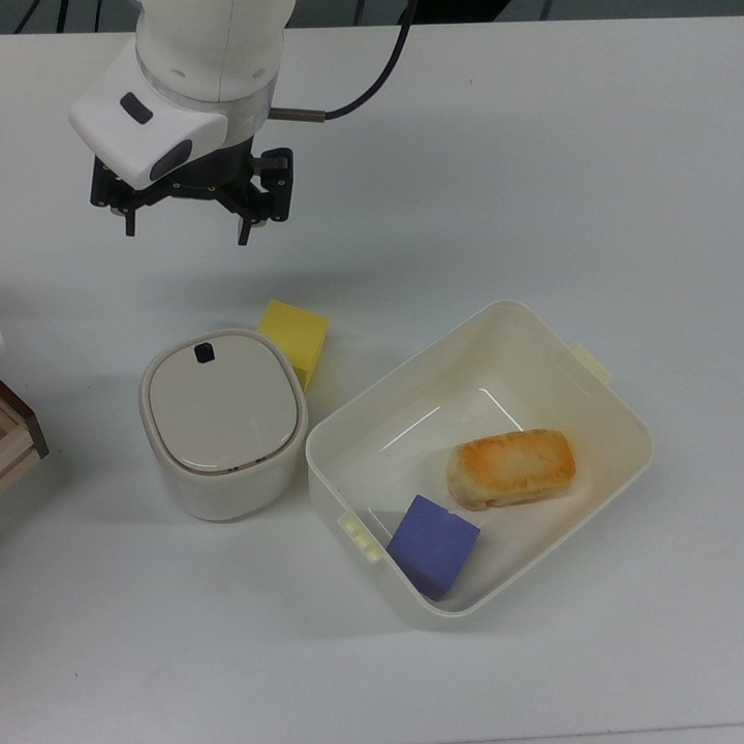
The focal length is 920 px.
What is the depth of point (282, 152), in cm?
66.0
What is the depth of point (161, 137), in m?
0.53
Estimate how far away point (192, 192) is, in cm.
67.5
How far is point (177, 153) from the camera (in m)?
0.55
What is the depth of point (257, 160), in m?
0.66
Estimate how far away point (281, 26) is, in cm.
49.6
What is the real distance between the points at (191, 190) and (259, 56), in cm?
17.4
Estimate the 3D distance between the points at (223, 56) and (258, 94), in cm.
4.8
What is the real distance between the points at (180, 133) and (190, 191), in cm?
14.0
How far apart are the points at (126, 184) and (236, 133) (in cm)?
15.7
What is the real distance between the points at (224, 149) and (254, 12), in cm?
12.7
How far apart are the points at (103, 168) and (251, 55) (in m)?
0.18
